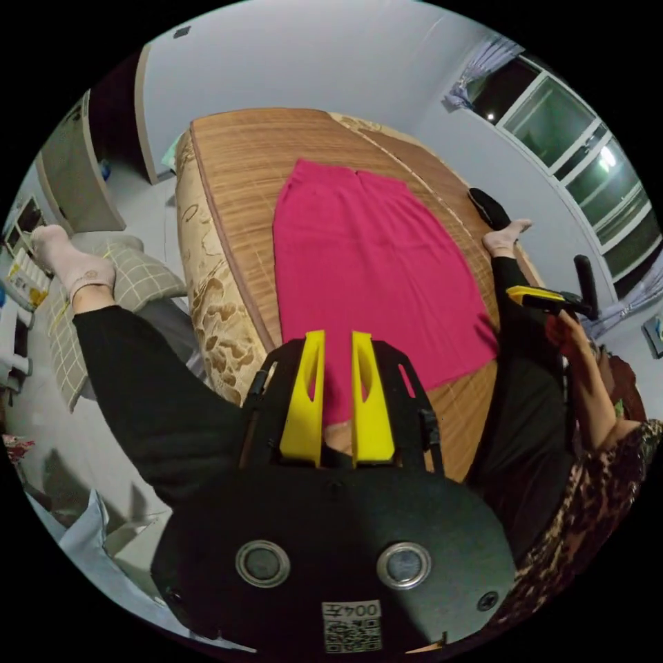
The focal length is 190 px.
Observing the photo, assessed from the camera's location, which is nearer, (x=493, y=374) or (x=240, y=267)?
(x=240, y=267)

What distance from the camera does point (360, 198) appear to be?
55.2 cm

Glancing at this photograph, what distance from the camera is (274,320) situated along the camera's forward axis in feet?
1.177

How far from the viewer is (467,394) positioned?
460 mm

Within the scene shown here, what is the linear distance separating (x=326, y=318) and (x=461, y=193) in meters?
1.523

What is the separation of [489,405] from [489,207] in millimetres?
1344

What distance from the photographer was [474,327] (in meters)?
0.535

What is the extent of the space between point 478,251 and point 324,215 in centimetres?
77.6

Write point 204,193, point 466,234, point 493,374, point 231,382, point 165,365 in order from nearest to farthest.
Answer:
point 165,365
point 231,382
point 204,193
point 493,374
point 466,234

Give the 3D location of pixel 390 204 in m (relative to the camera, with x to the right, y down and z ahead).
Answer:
(0.204, -0.480, 0.592)

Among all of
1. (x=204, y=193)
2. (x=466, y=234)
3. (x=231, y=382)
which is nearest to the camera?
(x=231, y=382)

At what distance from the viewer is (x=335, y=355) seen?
37.5cm

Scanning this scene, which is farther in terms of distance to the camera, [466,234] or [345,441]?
[466,234]

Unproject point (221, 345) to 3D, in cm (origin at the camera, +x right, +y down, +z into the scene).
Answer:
(-21.7, 1.4, 34.1)

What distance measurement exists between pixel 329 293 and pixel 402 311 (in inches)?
7.26

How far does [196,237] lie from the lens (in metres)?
0.377

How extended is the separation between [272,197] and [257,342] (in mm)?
430

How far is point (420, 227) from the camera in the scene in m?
0.599

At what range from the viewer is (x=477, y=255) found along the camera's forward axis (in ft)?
2.353

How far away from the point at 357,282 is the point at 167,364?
42.8 centimetres

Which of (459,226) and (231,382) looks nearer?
(231,382)

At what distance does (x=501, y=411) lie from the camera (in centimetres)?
42.3

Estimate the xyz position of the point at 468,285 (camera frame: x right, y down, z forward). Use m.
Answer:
(0.484, -0.189, 0.590)
